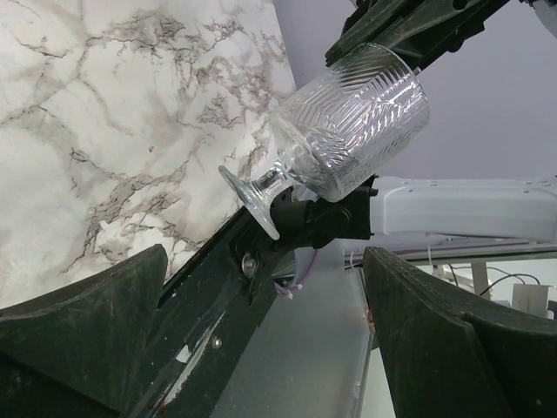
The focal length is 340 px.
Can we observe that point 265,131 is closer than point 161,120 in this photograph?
No

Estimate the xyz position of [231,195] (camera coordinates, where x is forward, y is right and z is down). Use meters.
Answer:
(0.404, -0.059, -0.021)

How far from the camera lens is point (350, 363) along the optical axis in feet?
2.408

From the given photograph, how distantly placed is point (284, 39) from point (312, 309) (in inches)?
19.35

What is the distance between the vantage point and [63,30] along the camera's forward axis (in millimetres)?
237

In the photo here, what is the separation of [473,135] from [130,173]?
598 millimetres

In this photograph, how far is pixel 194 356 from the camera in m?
0.315

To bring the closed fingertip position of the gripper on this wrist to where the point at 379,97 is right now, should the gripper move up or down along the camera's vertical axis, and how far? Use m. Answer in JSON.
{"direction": "up", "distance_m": 0.080}

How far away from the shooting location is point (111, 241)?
0.253m

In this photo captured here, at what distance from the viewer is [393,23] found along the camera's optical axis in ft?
0.664

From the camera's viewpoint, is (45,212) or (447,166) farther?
(447,166)

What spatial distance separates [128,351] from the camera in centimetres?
11.1

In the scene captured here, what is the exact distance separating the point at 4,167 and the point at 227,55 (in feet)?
1.015

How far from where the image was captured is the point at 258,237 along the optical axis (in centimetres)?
43.1

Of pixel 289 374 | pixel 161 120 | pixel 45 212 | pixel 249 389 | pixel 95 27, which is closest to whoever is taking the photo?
pixel 45 212

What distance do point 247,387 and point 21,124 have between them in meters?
0.332

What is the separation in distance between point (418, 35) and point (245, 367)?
0.359 metres

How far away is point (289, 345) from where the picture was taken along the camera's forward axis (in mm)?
489

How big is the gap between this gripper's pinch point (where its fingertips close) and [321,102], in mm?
90

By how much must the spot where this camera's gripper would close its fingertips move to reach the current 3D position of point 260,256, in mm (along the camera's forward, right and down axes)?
(283, -19, 36)

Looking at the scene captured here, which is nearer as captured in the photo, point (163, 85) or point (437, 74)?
point (163, 85)

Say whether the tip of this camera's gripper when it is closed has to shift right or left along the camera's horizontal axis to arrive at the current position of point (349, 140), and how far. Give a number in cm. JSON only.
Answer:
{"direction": "right", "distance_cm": 4.2}

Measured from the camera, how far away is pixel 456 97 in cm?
60.3

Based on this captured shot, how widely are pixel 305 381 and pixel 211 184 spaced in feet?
1.141

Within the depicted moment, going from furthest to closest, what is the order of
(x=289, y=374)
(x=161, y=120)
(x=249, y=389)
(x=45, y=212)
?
(x=289, y=374) > (x=249, y=389) > (x=161, y=120) > (x=45, y=212)

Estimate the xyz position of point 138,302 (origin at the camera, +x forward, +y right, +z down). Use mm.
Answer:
(119, -50, 31)

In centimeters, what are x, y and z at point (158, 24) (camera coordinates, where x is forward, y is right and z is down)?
(32.5, -11.7, -18.1)
